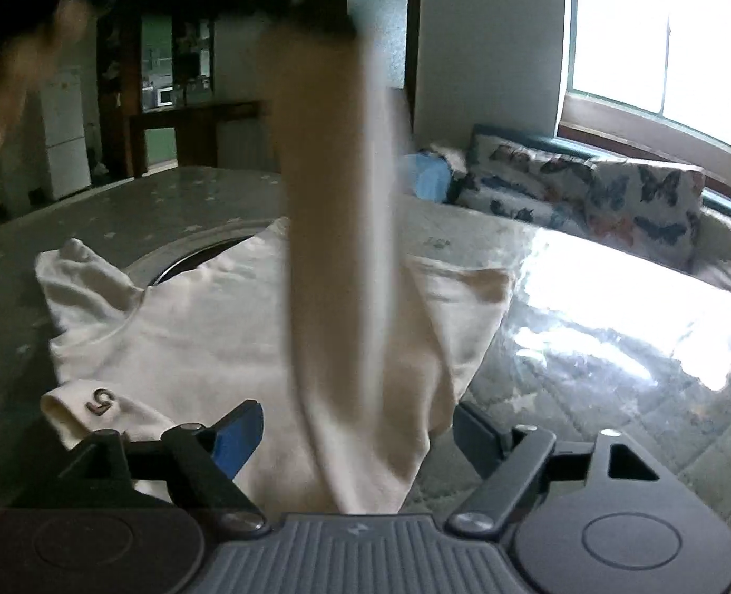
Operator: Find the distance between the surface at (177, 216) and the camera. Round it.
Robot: Roughly 53 cm.
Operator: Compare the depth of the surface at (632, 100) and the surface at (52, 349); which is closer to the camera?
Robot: The surface at (52, 349).
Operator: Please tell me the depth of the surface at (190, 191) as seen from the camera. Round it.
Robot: Roughly 65 cm.
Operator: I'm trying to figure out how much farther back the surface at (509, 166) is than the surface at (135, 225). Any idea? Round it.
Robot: Roughly 116 cm.
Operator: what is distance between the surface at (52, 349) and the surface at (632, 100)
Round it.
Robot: Roughly 298 cm.
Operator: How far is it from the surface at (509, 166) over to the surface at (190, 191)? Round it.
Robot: Roughly 147 cm.
